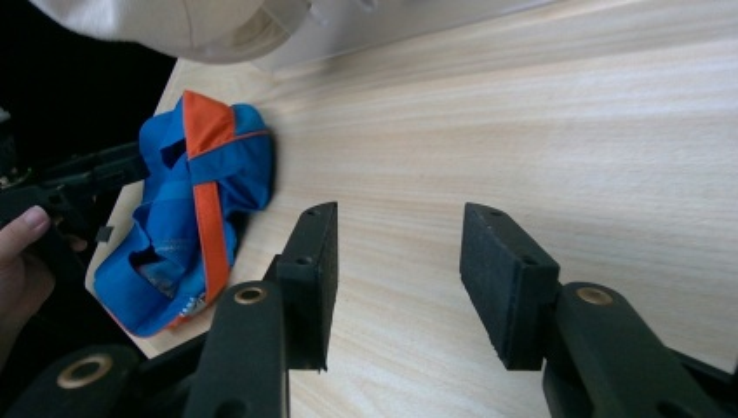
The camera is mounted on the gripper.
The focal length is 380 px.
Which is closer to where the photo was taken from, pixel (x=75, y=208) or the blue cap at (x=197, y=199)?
blue cap at (x=197, y=199)

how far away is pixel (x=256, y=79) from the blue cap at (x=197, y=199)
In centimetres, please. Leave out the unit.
14.0

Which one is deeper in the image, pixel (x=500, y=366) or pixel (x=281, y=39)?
pixel (x=281, y=39)

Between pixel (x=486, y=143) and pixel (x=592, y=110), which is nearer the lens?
pixel (x=592, y=110)

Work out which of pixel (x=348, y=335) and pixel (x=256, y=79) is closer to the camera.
pixel (x=348, y=335)

